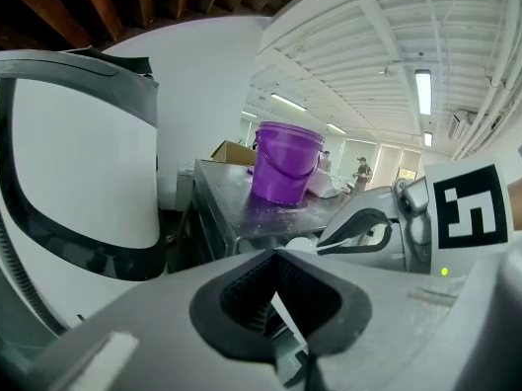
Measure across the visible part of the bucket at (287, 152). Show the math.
Actual size ~ 13.3 cm
Edges: (257, 157), (314, 171)
Size in pixels = sqrt((314 - 257)**2 + (171 - 157)**2) = 59 px
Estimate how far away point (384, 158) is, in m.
4.38
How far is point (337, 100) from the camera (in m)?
3.17
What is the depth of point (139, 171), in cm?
23.5
